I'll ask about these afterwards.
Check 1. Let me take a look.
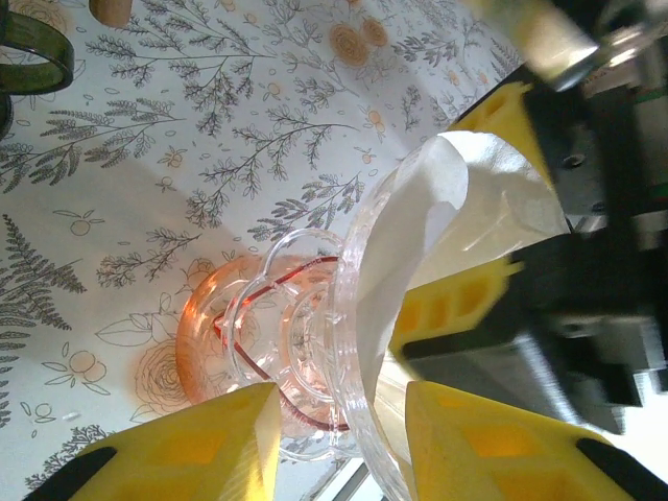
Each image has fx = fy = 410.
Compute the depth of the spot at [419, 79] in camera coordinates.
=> 39.2 centimetres.
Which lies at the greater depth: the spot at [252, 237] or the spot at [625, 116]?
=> The spot at [252, 237].
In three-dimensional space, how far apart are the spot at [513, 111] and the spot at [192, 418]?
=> 13.4 centimetres.
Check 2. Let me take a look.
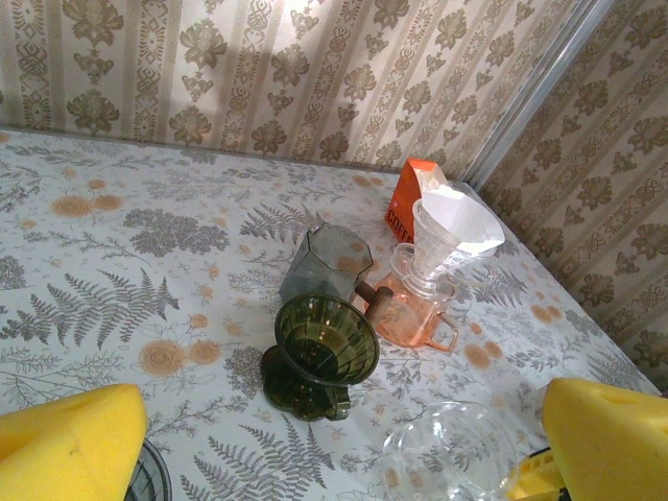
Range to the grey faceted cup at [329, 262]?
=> 44.6 centimetres.
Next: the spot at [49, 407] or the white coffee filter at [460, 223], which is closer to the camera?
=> The spot at [49, 407].
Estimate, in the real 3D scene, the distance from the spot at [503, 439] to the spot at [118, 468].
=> 49.8 centimetres.
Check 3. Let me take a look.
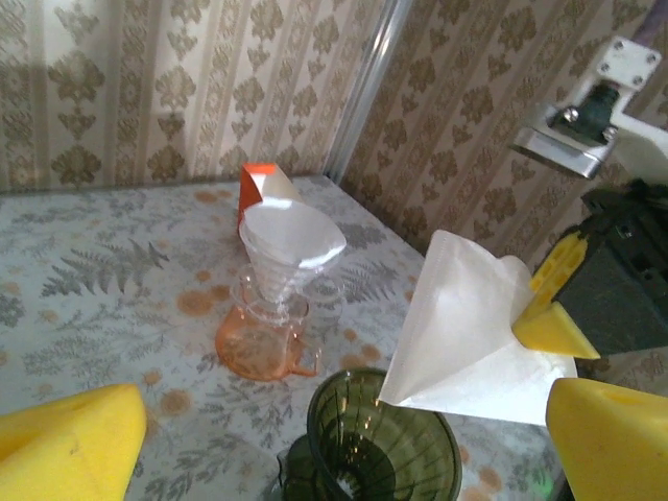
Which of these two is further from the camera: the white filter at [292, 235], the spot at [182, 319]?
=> The spot at [182, 319].
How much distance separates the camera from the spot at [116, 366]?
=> 41.4 centimetres.
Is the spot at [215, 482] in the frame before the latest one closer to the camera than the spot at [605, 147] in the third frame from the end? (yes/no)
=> No.
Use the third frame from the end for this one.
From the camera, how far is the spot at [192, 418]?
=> 7.3 centimetres.
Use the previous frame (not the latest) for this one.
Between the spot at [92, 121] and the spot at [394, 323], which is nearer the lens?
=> The spot at [394, 323].
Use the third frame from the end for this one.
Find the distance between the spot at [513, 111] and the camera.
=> 13.9 centimetres.
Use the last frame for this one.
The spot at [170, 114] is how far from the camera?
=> 67.6 centimetres.
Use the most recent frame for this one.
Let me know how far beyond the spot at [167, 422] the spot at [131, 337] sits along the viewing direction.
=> 6.0 centimetres.
